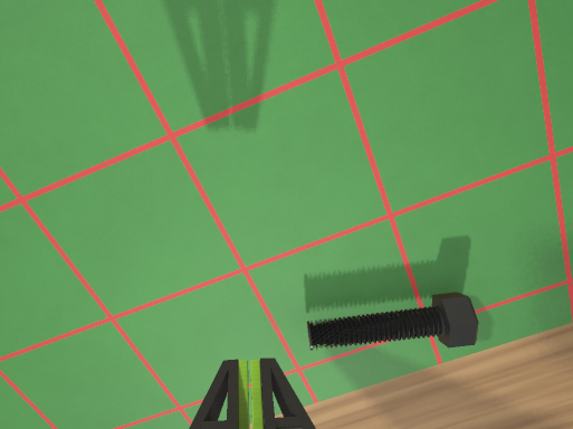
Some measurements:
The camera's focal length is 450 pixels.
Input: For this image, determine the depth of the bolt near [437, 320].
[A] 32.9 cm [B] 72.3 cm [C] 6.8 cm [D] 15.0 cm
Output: D
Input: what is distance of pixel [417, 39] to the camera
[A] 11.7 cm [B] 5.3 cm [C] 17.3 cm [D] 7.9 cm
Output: A
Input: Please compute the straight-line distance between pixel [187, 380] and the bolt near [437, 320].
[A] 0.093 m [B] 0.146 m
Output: A
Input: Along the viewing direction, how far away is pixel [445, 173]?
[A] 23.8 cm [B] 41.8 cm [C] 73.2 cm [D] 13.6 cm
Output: D
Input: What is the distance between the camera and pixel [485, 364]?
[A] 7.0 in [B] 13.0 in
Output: A
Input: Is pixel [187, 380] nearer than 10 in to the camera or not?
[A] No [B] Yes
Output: B
